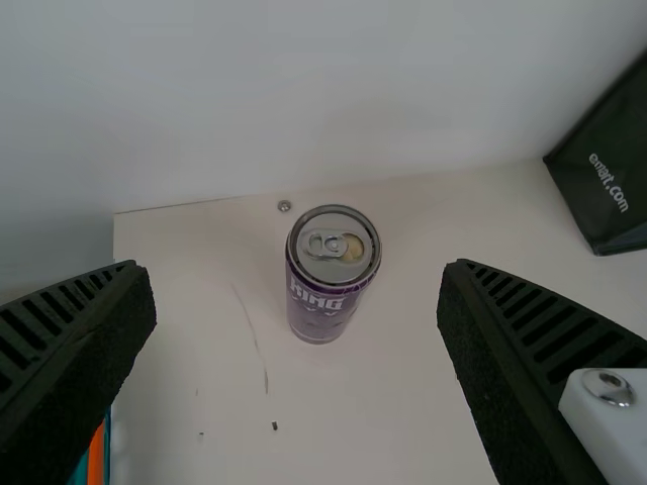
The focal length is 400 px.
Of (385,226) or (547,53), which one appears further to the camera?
(385,226)

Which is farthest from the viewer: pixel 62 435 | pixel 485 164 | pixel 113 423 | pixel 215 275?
pixel 485 164

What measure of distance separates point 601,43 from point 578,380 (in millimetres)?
369

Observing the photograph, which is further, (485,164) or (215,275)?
(485,164)

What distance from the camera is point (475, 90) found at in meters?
0.342

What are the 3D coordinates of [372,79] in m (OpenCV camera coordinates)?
(0.038, -0.122, 0.307)

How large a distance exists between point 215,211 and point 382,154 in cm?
17.8

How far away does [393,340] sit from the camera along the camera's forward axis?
0.358 m

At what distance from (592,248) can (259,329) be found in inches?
13.95

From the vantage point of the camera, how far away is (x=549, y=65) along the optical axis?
0.332m

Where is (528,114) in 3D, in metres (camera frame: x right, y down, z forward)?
(0.203, -0.120, 0.387)

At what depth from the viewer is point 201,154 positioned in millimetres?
341

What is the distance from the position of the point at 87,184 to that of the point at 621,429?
0.388m

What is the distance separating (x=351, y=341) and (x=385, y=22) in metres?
0.255

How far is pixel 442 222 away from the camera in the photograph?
0.416 meters

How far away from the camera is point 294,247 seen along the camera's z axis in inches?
8.94

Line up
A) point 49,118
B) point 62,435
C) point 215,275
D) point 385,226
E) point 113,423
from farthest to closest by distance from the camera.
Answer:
point 385,226, point 215,275, point 113,423, point 49,118, point 62,435

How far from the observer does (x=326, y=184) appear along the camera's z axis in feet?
1.386

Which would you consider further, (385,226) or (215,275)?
(385,226)

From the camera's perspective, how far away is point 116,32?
0.759 ft

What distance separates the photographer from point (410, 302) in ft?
1.231

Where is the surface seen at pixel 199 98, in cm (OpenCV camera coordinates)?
(-9.1, -10.1, 28.7)

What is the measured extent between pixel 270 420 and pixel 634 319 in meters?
0.364
